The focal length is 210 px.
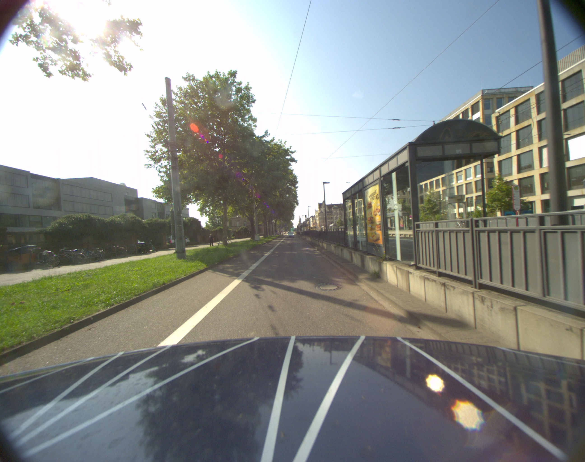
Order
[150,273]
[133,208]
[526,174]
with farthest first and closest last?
[133,208]
[526,174]
[150,273]

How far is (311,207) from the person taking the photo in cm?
3114

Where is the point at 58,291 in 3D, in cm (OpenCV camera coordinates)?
(-707, 175, 618)

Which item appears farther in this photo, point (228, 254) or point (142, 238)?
point (142, 238)

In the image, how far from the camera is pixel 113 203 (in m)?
58.1

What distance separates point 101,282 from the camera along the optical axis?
6.96 m

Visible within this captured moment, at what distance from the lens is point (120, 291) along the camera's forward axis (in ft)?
18.1

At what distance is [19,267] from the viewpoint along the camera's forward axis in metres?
11.0

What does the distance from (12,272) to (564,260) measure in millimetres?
19490

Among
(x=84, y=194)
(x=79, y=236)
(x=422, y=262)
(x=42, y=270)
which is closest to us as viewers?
(x=422, y=262)

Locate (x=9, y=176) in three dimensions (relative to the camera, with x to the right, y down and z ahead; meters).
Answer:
(-51.00, -10.25, 36.86)

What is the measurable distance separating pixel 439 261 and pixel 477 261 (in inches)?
30.5

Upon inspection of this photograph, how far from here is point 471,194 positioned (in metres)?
52.4

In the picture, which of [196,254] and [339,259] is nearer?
[339,259]

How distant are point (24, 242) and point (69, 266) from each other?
282 cm

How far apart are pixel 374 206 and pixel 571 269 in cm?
427

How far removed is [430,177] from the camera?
244 inches

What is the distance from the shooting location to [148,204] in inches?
2865

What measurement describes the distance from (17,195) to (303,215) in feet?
176

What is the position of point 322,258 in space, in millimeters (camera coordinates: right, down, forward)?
(1673, 1436, 11902)

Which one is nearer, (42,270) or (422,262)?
(422,262)

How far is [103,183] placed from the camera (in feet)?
200

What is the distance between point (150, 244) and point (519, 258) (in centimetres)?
2408
